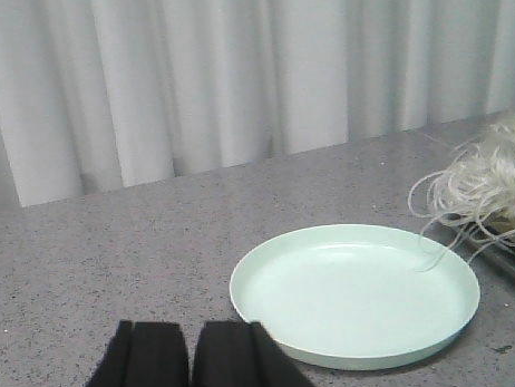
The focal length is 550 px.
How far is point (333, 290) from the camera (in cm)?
44.7
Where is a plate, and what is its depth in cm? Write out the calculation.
Pixel: (349, 296)
Endpoints: (231, 297), (478, 297)
Size in pixels = 478 - 231 = 247 px
Physical size ≈ 17.8 cm
Depth = focal length * physical size / size in pixels = 550 * 17.8 / 247 = 39.6 cm
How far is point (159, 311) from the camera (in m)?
0.460
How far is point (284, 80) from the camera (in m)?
0.741
